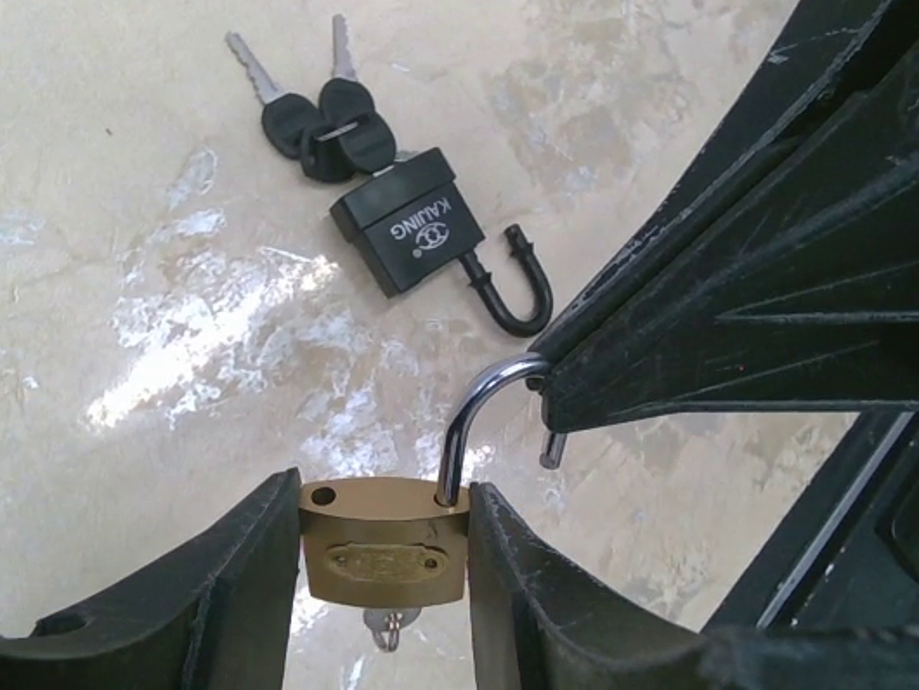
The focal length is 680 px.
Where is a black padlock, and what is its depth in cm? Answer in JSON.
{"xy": [406, 219], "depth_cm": 29.1}
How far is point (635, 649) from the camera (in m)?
0.063
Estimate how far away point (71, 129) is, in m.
0.269
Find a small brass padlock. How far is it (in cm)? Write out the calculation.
Position in the image: (384, 543)
Edges: (384, 477), (384, 607)
Apparent size = 607 − 477 = 130 px
Real size ≈ 2.9 cm
Depth = focal length × real size ÷ apparent size = 680 × 2.9 ÷ 130 = 15.2 cm
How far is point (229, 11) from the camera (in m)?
0.301
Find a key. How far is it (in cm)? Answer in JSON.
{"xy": [292, 113], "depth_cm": 29.8}
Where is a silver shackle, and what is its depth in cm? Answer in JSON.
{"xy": [522, 366], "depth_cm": 13.9}
